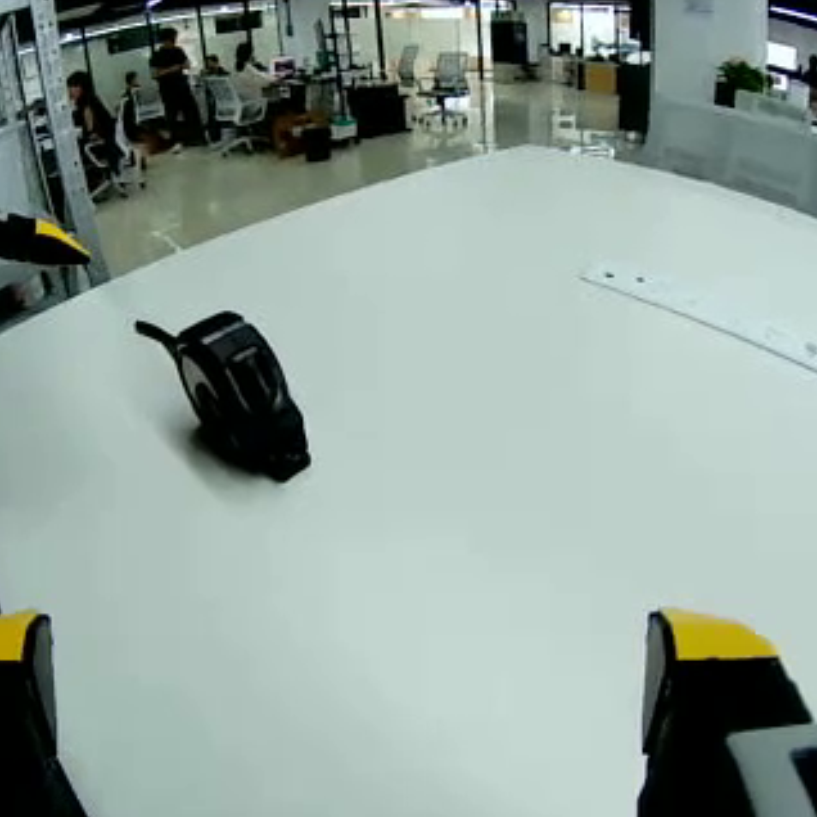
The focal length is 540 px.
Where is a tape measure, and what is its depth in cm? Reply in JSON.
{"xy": [237, 396], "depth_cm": 31.2}
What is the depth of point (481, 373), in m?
0.405
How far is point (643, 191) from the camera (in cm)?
80.3
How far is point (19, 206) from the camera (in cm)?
105.1
